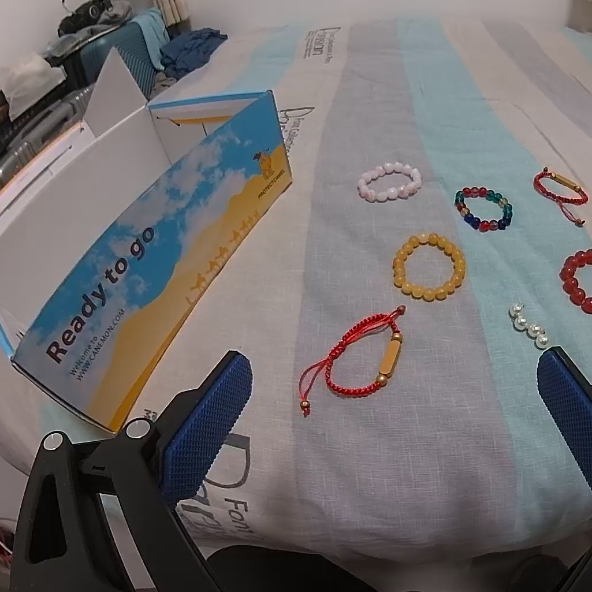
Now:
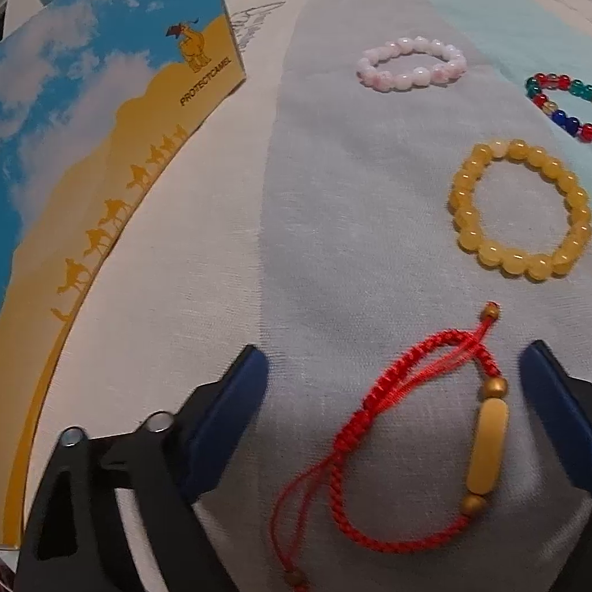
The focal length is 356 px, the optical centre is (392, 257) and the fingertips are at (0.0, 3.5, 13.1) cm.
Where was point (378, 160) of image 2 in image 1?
[360, 242]
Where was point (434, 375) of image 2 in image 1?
[373, 331]
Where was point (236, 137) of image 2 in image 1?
[289, 221]
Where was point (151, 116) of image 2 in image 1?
[244, 204]
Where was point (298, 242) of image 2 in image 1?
[320, 277]
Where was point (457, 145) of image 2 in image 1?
[401, 236]
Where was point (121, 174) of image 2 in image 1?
[227, 234]
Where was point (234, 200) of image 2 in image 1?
[289, 254]
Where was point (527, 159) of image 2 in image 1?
[437, 243]
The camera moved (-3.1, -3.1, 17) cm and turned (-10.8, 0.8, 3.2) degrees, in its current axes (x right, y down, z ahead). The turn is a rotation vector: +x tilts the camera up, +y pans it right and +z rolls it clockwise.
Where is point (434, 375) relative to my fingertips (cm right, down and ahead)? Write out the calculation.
Same point in image 1: (373, 331)
Lens distortion: small
Corrected for the turn = (373, 331) rotated by (10.8, -0.8, -3.2) degrees = (371, 264)
Disparity in y = 264 − 375 = -111 px
Pixels from centre = 264 − 257 = 7 px
Depth = (focal length × move down − pixels from centre × move ahead) ÷ disparity = (356 × (-3.1) − 7 × 17) ÷ (-111) = (-1103.6 − 119) ÷ (-111) = -1222.6 ÷ (-111) = 11.0 cm
Right of the camera ≈ 1.3 cm
Down from the camera ≈ 3.8 cm
Offset = (right, down, depth) − fingertips = (1.3, 3.8, 11.0) − (0.0, 3.5, 13.1) = (1.3, 0.3, -2.1) cm
Between the fingers? yes
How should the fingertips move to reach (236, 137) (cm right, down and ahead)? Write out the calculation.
Same point in image 1: (289, 221)
Lens distortion: too large to triangulate
Depth ≈ 17.5 cm
Right of the camera ≈ -8.6 cm
Down from the camera ≈ -6.7 cm
Offset = (right, down, depth) − fingertips = (-8.6, -6.7, 17.5) − (0.0, 3.5, 13.1) = (-8.6, -10.2, 4.4) cm
Between the fingers? no
